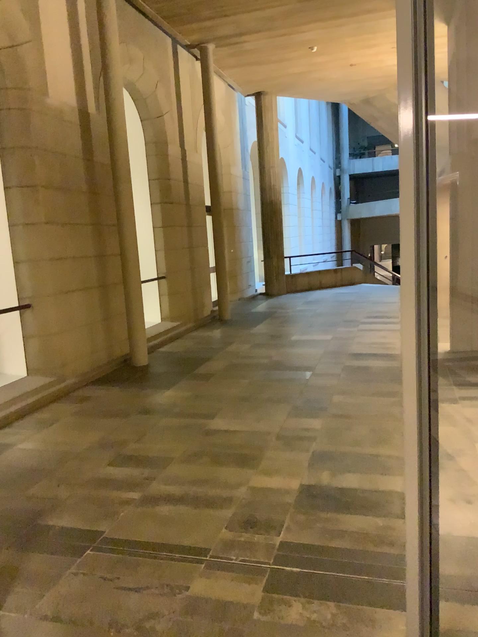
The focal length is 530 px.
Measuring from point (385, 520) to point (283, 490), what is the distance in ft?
2.03

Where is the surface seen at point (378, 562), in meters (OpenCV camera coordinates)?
(0.63, 1.13, 2.38)

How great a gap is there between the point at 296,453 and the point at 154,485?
0.98m

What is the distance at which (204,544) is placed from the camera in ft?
8.48

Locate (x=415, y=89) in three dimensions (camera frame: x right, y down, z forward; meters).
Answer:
(0.43, -0.54, 1.28)

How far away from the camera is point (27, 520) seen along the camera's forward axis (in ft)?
9.59

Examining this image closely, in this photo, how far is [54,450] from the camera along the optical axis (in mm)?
3902

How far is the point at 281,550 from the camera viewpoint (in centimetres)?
251

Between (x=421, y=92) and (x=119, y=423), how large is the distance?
372 centimetres

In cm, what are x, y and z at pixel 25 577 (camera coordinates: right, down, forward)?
(-97, 121, 241)

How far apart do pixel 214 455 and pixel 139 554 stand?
1.16 metres

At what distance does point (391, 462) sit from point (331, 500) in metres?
0.59

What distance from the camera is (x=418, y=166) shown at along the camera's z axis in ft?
4.31

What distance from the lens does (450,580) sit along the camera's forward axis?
2.27 meters

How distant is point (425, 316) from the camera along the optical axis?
148cm

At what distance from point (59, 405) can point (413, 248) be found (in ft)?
13.8

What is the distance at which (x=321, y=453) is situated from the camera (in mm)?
3572

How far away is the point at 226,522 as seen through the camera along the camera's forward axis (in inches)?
109
